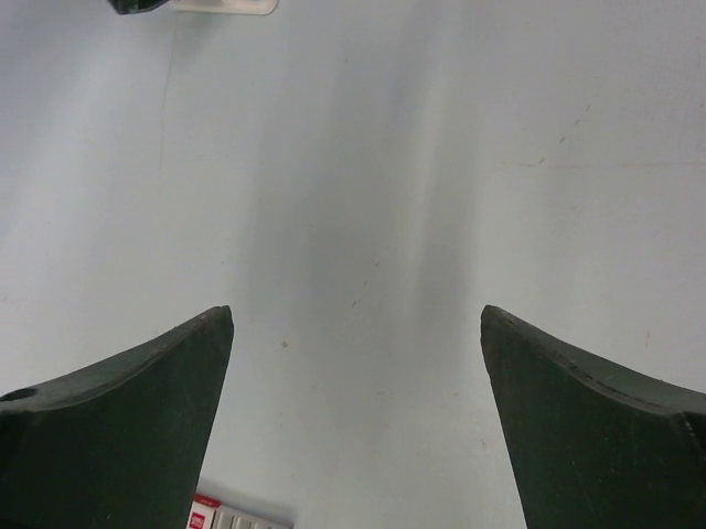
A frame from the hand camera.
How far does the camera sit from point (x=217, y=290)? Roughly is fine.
322 mm

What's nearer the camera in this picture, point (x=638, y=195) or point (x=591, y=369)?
point (x=591, y=369)

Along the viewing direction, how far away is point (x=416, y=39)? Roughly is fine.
318 mm

